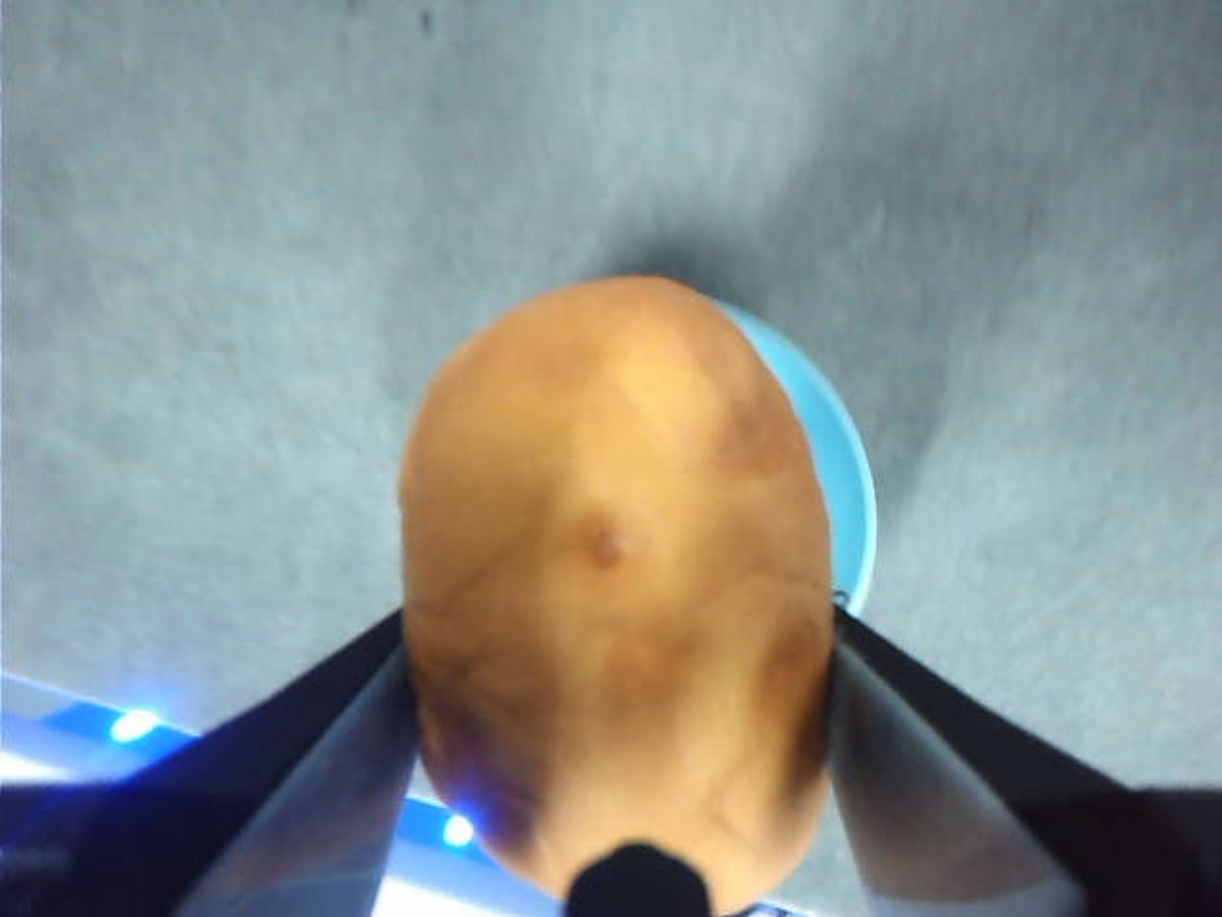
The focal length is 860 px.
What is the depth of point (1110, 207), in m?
0.251
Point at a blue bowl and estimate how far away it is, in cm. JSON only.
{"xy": [842, 467], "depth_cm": 22.2}
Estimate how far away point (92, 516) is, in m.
0.309
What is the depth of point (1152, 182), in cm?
24.9
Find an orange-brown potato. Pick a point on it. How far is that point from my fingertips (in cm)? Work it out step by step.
Where the fingertips would meet: at (625, 622), depth ≈ 13.4 cm
Orange-brown potato: at (617, 562), depth ≈ 9.2 cm
Ahead = object depth − fingertip depth = 9.2 − 13.4 = -4.2 cm
Right of the fingertips ≈ -0.1 cm
Down from the fingertips ≈ -1.4 cm
Straight-line distance = √(ahead² + right² + down²) = √((-4.2)² + (-0.1)² + (-1.4)²) = 4.4 cm
